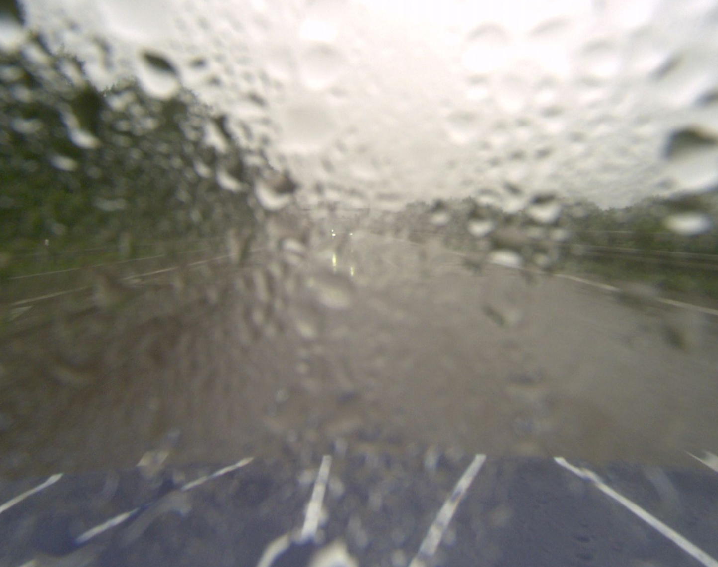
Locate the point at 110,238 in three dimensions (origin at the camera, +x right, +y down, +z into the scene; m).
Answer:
(-17.73, -3.22, 30.69)

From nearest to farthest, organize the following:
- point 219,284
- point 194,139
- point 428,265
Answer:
point 219,284 → point 428,265 → point 194,139

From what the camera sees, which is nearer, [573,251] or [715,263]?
[715,263]

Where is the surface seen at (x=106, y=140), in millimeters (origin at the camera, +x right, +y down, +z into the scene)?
(-21209, -11883, 35021)

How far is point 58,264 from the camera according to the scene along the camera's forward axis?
18969 mm

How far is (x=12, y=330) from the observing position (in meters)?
7.59

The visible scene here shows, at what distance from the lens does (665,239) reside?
10.9 meters

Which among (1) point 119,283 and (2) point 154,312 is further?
(1) point 119,283

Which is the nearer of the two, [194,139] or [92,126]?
[92,126]

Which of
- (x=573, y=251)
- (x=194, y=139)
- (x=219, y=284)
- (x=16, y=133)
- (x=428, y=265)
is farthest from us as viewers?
(x=194, y=139)

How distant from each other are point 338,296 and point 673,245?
7.85 meters

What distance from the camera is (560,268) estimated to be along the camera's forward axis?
1443cm

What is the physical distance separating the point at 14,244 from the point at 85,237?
6.29 meters

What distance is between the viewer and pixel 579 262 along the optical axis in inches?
571

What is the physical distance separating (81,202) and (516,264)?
28982mm

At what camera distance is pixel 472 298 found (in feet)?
31.8

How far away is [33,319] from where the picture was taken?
851cm

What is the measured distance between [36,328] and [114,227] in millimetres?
27342

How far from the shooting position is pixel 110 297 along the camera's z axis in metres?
11.1

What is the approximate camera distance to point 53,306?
32.3ft

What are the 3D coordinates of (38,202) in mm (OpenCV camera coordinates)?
(-18782, -4703, 24654)

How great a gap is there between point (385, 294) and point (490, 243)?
14707mm

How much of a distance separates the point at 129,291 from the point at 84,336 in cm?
533
